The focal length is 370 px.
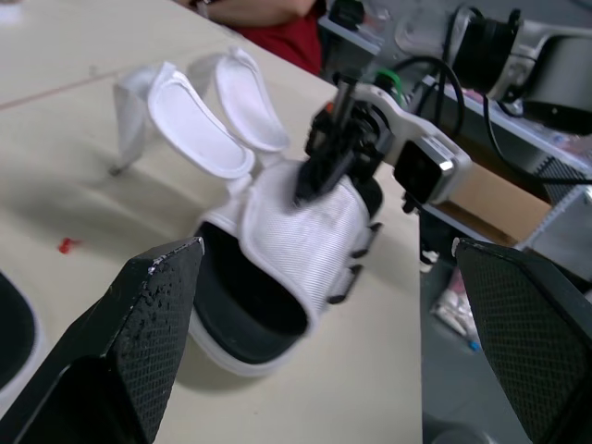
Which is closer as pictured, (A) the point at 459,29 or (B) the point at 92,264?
(B) the point at 92,264

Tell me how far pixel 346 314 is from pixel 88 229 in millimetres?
196

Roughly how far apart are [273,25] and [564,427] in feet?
3.242

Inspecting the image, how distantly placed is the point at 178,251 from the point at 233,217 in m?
0.135

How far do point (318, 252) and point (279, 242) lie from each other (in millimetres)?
26

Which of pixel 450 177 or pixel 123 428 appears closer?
pixel 123 428

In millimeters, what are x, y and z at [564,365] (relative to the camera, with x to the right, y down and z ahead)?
(46, 25, 61)

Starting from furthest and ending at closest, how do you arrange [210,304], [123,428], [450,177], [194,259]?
1. [450,177]
2. [210,304]
3. [194,259]
4. [123,428]

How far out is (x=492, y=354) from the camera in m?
0.083

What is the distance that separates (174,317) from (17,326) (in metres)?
0.136

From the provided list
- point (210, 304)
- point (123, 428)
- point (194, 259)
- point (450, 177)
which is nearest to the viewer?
point (123, 428)

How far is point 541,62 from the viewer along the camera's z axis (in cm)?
29.9

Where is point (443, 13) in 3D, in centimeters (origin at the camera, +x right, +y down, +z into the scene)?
(12.4, -17.6, 30.4)

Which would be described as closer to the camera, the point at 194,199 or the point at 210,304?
the point at 210,304

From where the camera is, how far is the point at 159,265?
0.238 ft

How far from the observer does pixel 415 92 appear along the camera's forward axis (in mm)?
326

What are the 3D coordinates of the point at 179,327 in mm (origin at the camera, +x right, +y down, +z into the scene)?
(-27, 25, 83)

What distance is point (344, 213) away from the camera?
244 millimetres

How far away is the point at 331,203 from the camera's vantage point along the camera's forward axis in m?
0.241

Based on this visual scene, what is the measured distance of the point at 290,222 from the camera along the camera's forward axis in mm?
222

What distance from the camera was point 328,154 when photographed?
0.245 meters

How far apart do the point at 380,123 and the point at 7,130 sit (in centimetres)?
28.9

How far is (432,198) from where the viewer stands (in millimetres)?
274
